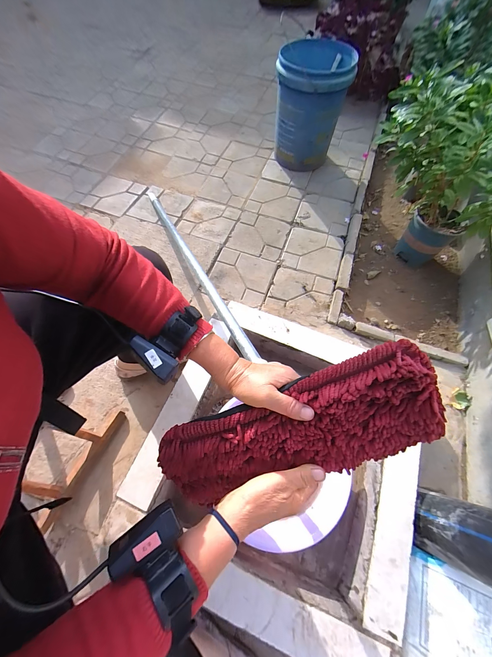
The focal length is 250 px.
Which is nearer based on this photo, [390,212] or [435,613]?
[435,613]

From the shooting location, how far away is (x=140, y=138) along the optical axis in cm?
132.0

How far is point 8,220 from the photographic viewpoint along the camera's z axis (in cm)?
19.8

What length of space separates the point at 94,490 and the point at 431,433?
2.546 ft

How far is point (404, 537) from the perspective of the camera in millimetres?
522

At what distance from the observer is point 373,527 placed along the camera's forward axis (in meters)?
0.54

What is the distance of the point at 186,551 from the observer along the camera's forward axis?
0.26 m

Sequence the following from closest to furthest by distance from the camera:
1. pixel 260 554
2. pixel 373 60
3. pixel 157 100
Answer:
pixel 260 554 < pixel 373 60 < pixel 157 100

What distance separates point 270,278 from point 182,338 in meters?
0.68

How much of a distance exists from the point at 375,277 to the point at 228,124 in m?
1.20

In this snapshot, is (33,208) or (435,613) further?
(435,613)

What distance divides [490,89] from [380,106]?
84.1cm

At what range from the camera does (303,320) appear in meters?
0.88

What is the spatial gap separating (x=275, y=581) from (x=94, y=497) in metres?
0.48

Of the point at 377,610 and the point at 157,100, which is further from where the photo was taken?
the point at 157,100

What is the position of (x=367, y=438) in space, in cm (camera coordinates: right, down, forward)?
(15.5, 14.0, 31.4)

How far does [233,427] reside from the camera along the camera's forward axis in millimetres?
329

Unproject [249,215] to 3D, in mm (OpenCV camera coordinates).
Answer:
(17, -501, 1088)

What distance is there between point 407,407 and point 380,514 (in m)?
0.40

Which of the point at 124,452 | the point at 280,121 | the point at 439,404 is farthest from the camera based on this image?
the point at 280,121

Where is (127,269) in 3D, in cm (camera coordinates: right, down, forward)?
(-14.4, -7.1, 29.9)

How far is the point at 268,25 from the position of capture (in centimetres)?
154.9

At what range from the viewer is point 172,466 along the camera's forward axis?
0.35 meters
